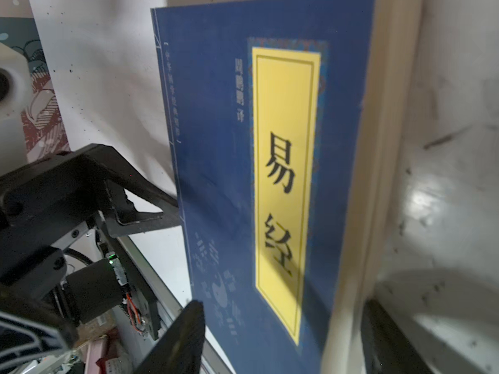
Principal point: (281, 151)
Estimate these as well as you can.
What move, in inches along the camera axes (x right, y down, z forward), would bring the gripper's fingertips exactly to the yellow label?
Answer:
(0.1, -2.9, -0.5)
